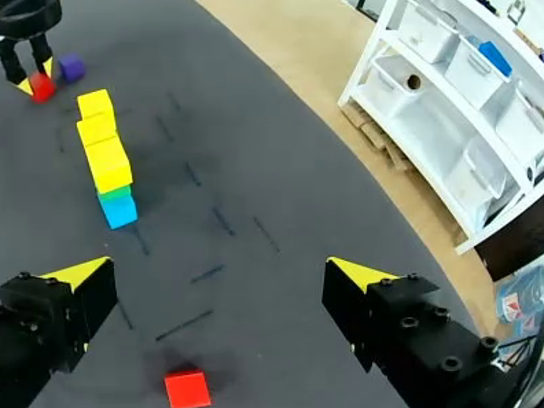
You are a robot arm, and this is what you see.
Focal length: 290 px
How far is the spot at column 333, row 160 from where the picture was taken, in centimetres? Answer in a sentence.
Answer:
The spot at column 333, row 160 sits 38.4 cm from the camera.
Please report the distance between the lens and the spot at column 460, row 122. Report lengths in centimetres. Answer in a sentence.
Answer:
The range from the camera to the spot at column 460, row 122 is 146.3 cm.
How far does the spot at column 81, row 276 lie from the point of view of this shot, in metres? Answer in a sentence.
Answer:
Seen from the camera, the spot at column 81, row 276 lies at a depth of 0.077 m.
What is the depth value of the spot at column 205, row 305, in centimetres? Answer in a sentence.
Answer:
From the viewpoint of this photo, the spot at column 205, row 305 is 25.3 cm away.
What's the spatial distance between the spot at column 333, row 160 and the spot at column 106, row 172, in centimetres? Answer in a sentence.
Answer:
The 3D distance between the spot at column 333, row 160 and the spot at column 106, row 172 comes to 28.4 cm.
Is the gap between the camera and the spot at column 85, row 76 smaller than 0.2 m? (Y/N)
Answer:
N.
